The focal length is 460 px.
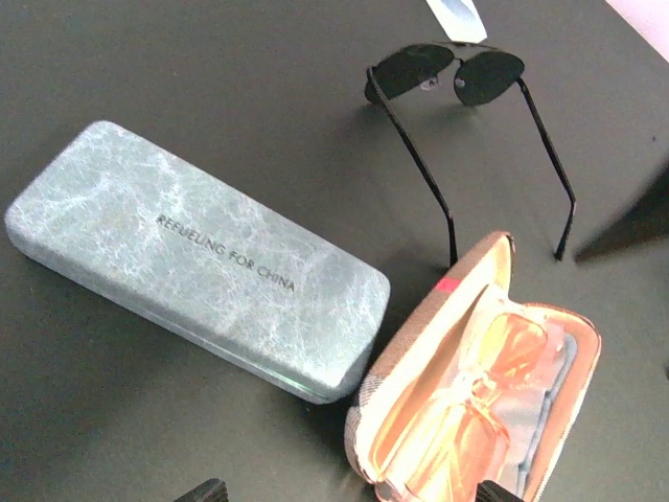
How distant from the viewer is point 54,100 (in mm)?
236

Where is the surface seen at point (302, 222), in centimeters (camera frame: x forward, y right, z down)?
(26.5, -1.8, -1.7)

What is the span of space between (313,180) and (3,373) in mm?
178

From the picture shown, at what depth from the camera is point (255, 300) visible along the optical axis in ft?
0.656

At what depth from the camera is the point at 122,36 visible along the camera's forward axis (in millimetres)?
267

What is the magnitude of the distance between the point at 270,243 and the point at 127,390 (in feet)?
0.291

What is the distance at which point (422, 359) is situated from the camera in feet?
0.723

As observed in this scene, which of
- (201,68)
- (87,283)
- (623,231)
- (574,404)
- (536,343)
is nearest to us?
(623,231)

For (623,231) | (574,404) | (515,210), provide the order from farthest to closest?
(515,210) > (574,404) > (623,231)

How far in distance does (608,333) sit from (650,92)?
0.361 meters

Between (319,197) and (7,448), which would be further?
(319,197)

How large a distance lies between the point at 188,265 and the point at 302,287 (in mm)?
51

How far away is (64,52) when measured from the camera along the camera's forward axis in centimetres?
24.8

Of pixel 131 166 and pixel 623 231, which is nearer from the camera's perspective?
pixel 623 231

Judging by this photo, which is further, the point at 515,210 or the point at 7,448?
the point at 515,210

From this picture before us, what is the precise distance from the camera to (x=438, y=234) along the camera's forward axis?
30.3 centimetres

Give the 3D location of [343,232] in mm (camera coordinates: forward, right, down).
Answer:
(273, 5, -11)

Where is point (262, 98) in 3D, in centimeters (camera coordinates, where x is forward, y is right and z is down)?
(28.9, -4.5, -9.6)

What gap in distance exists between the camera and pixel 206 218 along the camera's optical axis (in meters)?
0.206

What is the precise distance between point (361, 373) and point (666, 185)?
14.4cm

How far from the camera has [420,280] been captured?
0.282 metres

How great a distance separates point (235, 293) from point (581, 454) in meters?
0.240

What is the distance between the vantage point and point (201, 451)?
0.655ft
